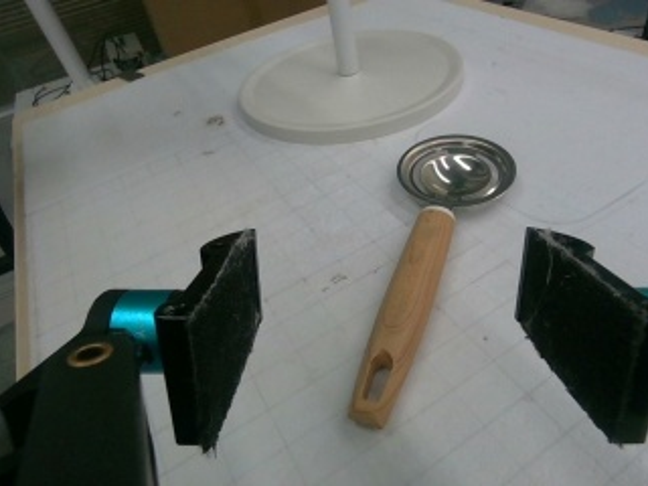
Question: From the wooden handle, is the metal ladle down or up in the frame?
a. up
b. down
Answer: a.

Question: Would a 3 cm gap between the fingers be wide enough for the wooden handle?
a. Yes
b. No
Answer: a.

